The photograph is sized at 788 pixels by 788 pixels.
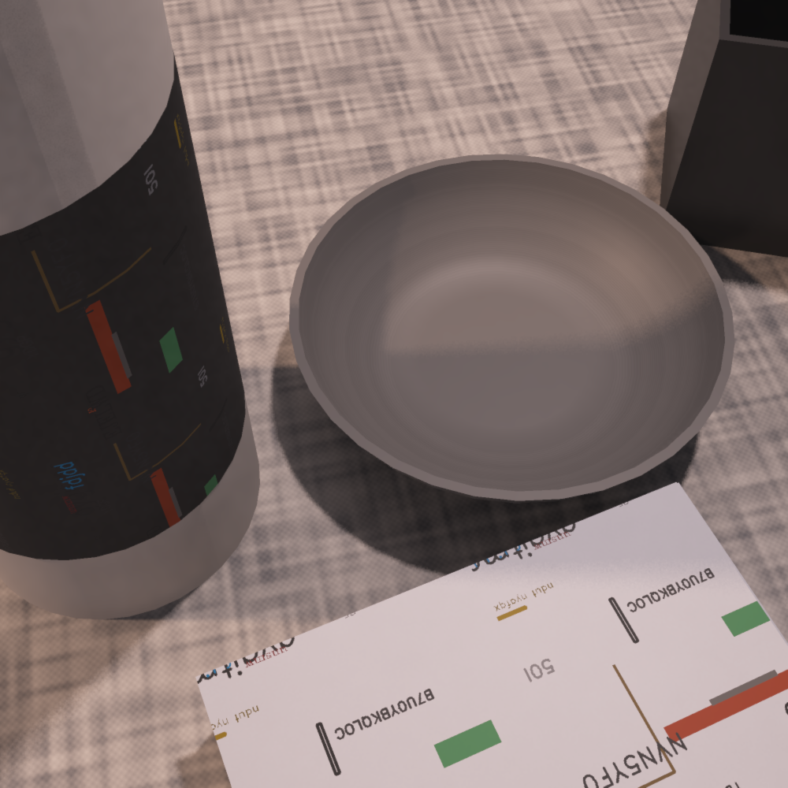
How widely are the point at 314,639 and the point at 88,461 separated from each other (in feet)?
0.242

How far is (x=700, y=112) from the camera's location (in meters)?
0.331

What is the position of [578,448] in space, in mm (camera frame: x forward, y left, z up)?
(320, -58, -17)

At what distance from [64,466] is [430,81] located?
0.270m

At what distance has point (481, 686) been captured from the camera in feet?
0.820

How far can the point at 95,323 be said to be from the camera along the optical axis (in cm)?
19.7

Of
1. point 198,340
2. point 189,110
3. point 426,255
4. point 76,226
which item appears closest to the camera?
point 76,226

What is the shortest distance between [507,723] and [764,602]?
0.325 feet

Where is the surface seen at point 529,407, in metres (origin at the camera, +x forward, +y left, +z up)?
(0.332, -0.044, -0.005)

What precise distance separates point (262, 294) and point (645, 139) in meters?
0.171

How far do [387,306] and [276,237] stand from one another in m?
0.058

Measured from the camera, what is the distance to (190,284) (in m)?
0.218

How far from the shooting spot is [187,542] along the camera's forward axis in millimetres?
278

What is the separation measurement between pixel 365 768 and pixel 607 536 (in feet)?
0.291

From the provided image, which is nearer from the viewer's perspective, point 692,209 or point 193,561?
point 193,561

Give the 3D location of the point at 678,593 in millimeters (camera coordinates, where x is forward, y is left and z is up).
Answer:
(264, -74, -52)

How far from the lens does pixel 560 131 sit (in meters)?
0.414

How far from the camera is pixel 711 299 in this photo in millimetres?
325

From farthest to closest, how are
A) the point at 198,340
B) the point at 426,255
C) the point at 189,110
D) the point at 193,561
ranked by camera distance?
the point at 189,110
the point at 426,255
the point at 193,561
the point at 198,340

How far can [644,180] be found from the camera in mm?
398

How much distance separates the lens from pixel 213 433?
25.9 centimetres

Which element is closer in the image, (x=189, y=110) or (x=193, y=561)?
(x=193, y=561)
